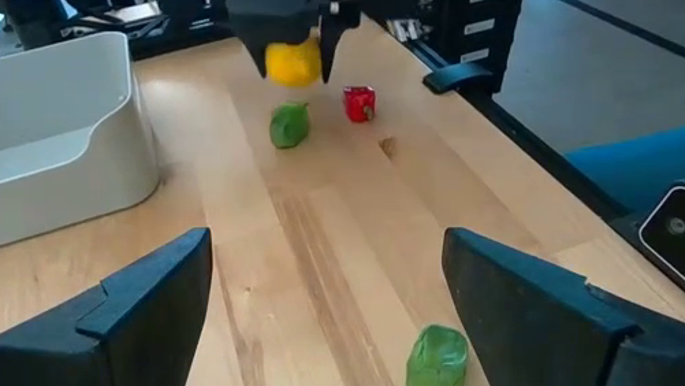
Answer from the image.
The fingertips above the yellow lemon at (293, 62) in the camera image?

No.

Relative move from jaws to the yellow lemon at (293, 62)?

0.008 m to the left, 0.025 m up and 0.238 m forward.

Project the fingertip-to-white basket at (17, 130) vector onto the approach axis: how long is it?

0.280 m in the pointing direction.

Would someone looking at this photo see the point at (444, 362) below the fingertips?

Yes.

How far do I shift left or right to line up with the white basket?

0.250 m to the left, approximately.

